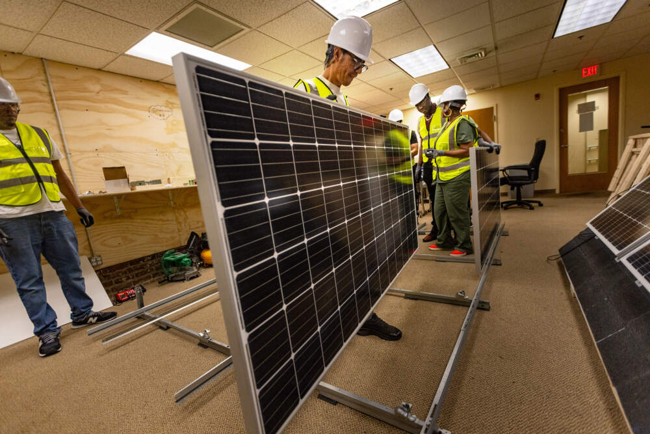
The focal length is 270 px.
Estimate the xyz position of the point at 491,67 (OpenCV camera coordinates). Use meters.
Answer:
(3.02, -2.72, 4.91)

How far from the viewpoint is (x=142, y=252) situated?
3.30 meters

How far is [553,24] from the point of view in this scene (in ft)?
11.5

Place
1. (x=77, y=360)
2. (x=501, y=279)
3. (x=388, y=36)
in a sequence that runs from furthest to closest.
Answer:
(x=388, y=36) → (x=501, y=279) → (x=77, y=360)

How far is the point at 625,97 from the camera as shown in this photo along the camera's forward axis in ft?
17.6

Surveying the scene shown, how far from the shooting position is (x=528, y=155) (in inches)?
252

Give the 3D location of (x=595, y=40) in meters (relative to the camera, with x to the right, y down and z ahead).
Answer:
(4.23, -2.76, 4.23)

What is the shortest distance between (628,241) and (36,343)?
13.3 ft

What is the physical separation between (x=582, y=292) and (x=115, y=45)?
4421 mm

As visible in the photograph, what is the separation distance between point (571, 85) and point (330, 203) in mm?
7636

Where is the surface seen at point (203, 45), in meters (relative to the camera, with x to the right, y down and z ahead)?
(-1.40, -1.98, 3.12)

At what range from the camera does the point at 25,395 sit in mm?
1498

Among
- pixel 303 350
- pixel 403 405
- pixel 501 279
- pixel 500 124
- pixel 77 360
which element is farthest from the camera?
pixel 500 124

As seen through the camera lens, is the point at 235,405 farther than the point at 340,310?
Yes

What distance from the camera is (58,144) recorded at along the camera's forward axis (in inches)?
112

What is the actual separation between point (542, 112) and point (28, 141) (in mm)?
8408

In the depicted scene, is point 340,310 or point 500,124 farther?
point 500,124

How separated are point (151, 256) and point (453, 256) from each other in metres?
3.53

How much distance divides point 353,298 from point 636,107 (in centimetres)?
776

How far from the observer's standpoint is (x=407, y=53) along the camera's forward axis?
3.94 meters

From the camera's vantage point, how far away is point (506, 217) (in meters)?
4.36

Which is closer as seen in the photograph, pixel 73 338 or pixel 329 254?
pixel 329 254

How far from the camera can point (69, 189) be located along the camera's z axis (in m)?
2.31
